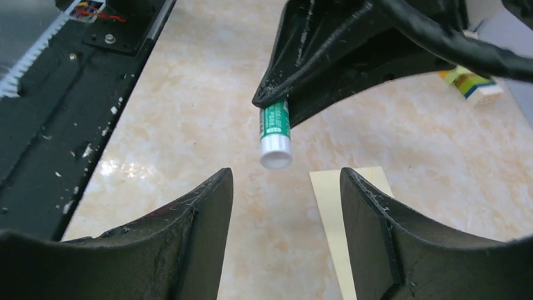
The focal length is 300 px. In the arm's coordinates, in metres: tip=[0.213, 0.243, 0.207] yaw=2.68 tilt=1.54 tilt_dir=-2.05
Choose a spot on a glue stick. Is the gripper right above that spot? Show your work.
Glue stick: at (275, 122)
Going straight down, the gripper lands at: (231, 272)
Error right in the image ~ -0.005 m (measured in the arm's xy plane; from this camera angle, the point appears right of the landing spot)
Error up in the image ~ 0.041 m
Image right, in the arm's axes = (cos(yaw), sin(yaw)) = (cos(2.68), sin(2.68)) = (-0.895, 0.445)
Image up, in the arm's axes = (-sin(yaw), cos(yaw)) = (-0.445, -0.895)
Move = error right * image right + error up * image up = -0.005 * (-0.895, 0.445) + 0.041 * (-0.445, -0.895) = (-0.014, -0.039) m
Goal = tip + move = (0.213, 0.243) + (-0.014, -0.039) = (0.199, 0.204) m
Length of the move = sqrt((-0.014)**2 + (-0.039)**2) = 0.041 m
Lined up (within 0.02 m)? 0.041 >= 0.02, so no
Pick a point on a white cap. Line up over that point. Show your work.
White cap: at (276, 145)
Going straight down, the gripper lands at: (231, 272)
Error right in the image ~ -0.003 m
Error up in the image ~ 0.024 m
Image right, in the arm's axes = (cos(yaw), sin(yaw)) = (cos(2.68), sin(2.68)) = (-0.895, 0.445)
Image up, in the arm's axes = (-sin(yaw), cos(yaw)) = (-0.445, -0.895)
Move = error right * image right + error up * image up = -0.003 * (-0.895, 0.445) + 0.024 * (-0.445, -0.895) = (-0.008, -0.023) m
Goal = tip + move = (0.213, 0.243) + (-0.008, -0.023) = (0.205, 0.220) m
Length of the move = sqrt((-0.008)**2 + (-0.023)**2) = 0.024 m
Lined up to begin with (within 0.02 m)? 0.024 >= 0.02, so no
